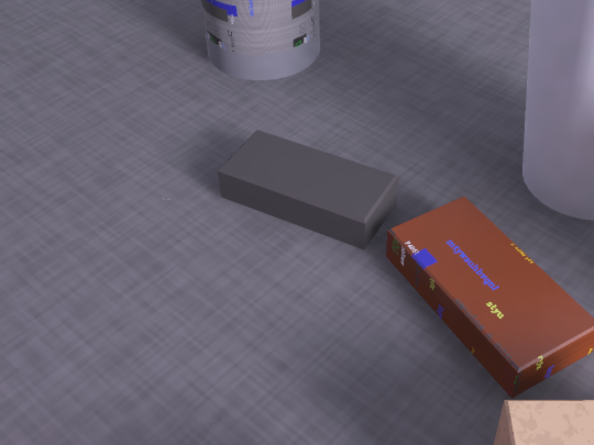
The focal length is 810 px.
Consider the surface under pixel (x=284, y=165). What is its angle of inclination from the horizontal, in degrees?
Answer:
0
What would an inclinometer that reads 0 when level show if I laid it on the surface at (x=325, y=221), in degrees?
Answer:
90
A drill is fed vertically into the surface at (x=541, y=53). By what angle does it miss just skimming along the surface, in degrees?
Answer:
6
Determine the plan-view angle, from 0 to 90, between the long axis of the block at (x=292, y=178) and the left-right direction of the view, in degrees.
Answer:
30
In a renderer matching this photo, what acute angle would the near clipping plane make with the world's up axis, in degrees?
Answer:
44
